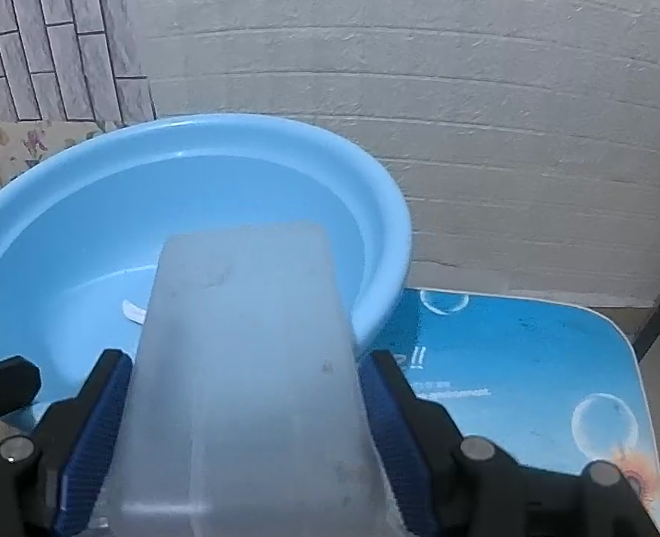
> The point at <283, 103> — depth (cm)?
roughly 74 cm
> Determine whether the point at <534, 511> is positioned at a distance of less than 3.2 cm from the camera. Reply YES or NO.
NO
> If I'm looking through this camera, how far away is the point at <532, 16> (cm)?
roughly 57 cm
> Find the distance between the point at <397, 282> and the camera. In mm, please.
roughly 189 mm
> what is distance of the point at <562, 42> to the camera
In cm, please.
roughly 59 cm
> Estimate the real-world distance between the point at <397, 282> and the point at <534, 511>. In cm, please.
roughly 12 cm
